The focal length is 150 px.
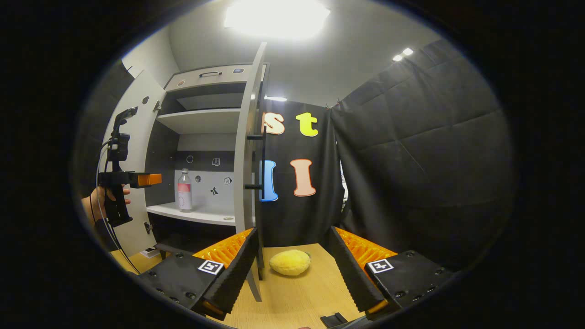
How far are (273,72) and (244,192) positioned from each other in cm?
160.0

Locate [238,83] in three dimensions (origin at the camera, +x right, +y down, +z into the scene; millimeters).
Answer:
(-224, -393, 477)

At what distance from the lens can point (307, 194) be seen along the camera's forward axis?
98.8 centimetres

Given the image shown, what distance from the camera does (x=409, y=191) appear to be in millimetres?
541

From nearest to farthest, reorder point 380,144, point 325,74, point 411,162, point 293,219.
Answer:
1. point 411,162
2. point 380,144
3. point 293,219
4. point 325,74

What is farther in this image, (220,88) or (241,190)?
(220,88)

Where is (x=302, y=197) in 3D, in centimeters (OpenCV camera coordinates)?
(6.3, 23.3, 97.2)

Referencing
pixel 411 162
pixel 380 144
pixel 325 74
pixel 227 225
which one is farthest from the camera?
pixel 325 74

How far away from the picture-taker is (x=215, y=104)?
62.1 cm

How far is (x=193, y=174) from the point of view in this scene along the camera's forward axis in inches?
24.47

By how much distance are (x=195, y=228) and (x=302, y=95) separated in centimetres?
165.3

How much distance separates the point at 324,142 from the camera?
113.9 cm

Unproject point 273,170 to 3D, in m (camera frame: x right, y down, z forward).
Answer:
(-0.126, 0.020, 0.938)

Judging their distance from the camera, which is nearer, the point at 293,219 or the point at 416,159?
the point at 416,159

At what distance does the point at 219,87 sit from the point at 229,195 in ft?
1.880

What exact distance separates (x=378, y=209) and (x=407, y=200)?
0.211 metres

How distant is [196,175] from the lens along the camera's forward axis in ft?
2.051

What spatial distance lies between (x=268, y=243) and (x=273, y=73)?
5.872 ft

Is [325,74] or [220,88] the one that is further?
[325,74]

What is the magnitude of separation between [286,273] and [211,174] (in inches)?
25.09

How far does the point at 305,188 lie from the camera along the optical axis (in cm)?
99.3

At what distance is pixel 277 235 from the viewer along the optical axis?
880 mm

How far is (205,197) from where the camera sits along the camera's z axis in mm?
623
